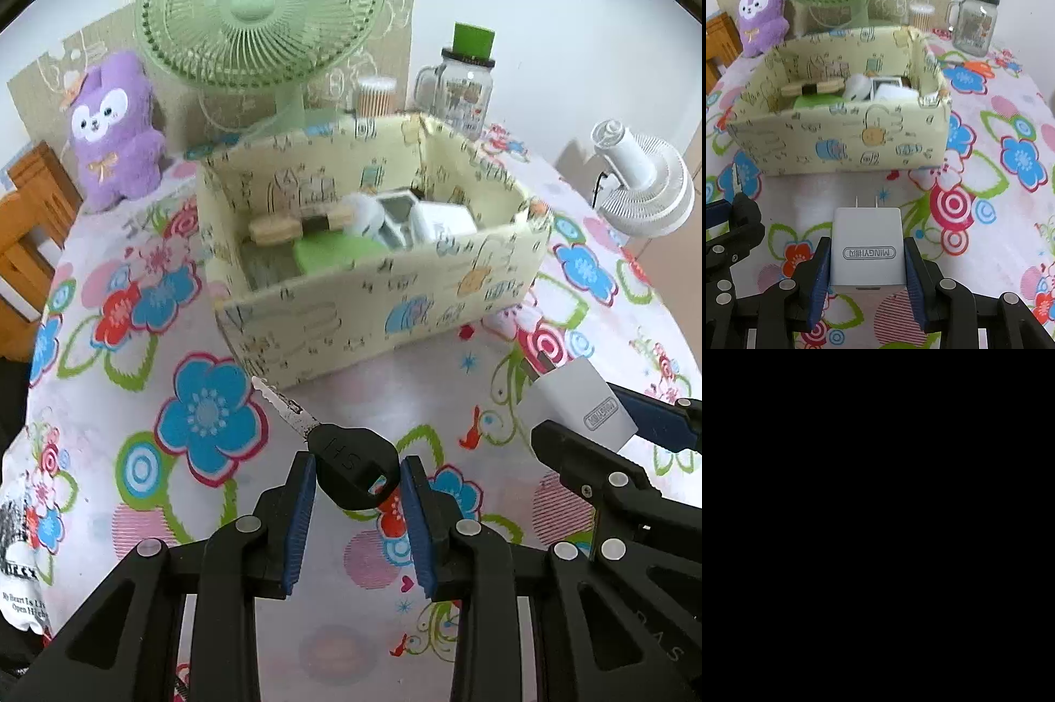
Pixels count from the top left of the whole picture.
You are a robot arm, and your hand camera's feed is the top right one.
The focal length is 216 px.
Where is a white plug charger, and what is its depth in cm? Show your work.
Location: (866, 247)
Endpoints: (831, 249), (903, 245)
Size in pixels = sqrt((903 - 831)^2 + (249 - 245)^2) = 72 px
Real size ≈ 3.7 cm
Distance from the camera = focal length * real size / size in pixels = 216 * 3.7 / 72 = 11.1 cm
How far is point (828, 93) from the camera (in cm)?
22.2
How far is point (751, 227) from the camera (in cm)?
12.5
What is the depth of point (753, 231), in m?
0.128
